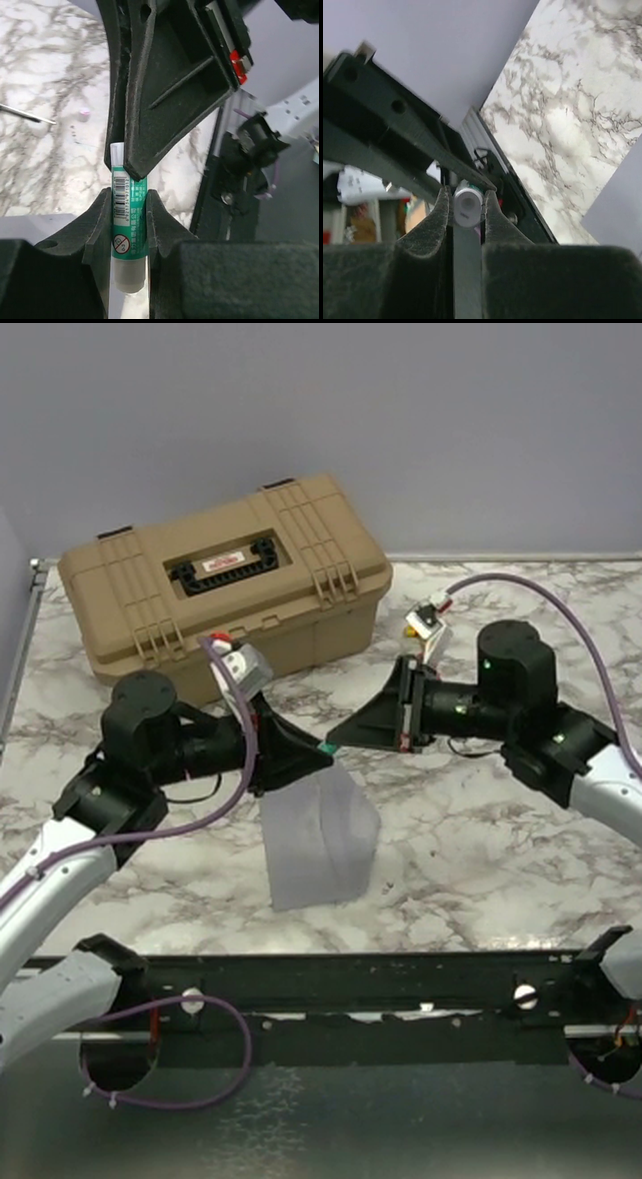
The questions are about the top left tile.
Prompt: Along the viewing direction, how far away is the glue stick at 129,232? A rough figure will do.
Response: around 8 cm

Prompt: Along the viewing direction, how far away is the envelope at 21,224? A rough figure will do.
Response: around 36 cm

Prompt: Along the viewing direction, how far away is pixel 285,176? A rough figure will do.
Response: around 66 cm

